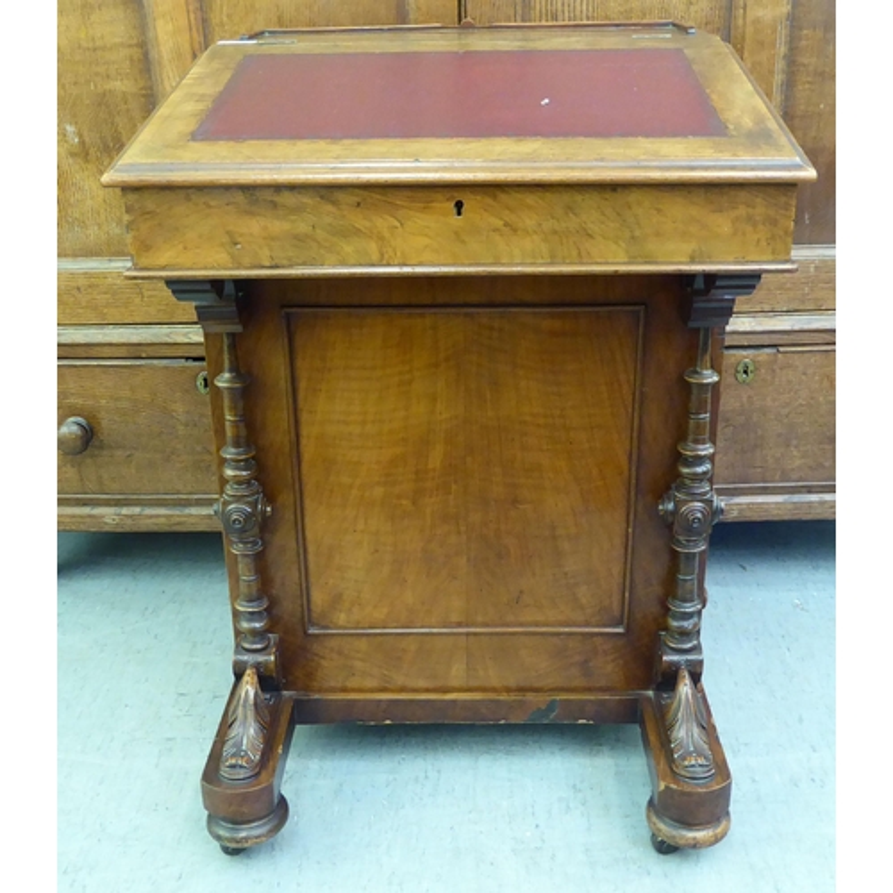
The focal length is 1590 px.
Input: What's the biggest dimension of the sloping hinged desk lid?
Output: 49 cm
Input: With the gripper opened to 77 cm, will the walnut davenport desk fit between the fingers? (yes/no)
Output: Yes
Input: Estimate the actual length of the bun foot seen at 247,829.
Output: 6 cm
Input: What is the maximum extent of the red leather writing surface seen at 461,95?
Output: 38 cm
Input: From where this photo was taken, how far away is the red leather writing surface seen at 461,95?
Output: 124 cm
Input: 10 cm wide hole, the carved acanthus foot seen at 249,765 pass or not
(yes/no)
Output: Yes
